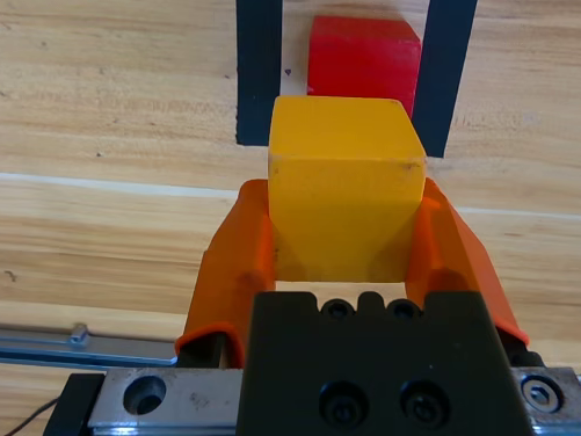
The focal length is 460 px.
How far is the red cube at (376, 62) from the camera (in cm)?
17.0
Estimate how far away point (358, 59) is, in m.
0.166
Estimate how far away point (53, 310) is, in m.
0.282
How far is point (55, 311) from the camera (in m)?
0.282
